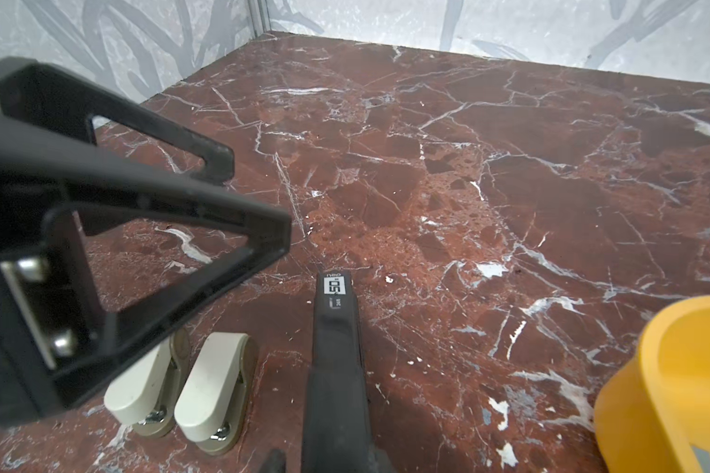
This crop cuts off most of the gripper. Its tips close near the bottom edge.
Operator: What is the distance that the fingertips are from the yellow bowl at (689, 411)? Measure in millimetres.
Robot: 213 millimeters
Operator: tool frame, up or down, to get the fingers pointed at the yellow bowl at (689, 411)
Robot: down
